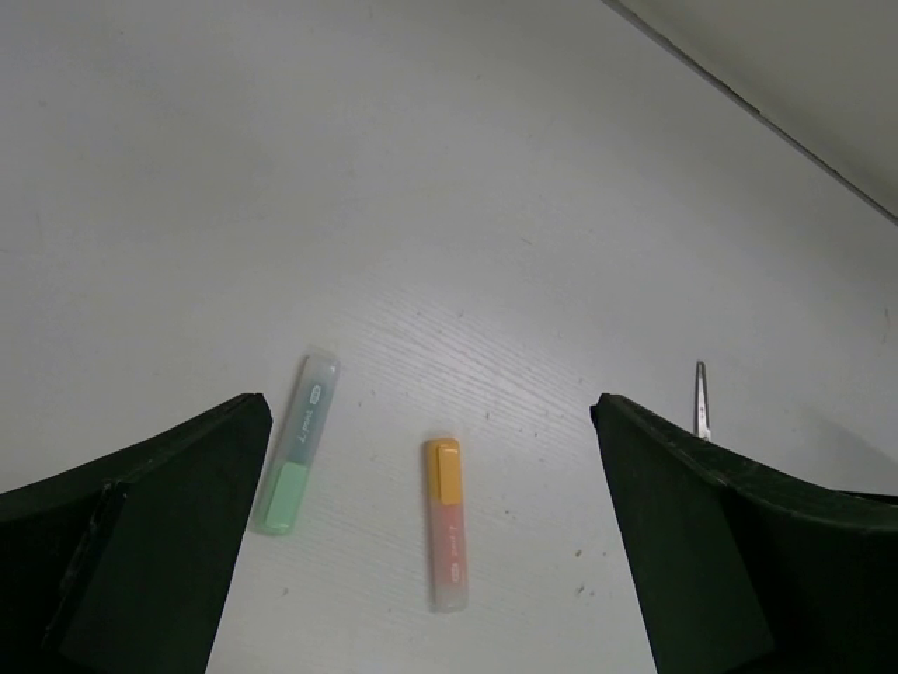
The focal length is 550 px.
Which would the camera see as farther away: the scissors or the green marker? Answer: scissors
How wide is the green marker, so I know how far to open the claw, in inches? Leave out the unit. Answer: 1.0
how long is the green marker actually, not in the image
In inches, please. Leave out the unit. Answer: 4.7
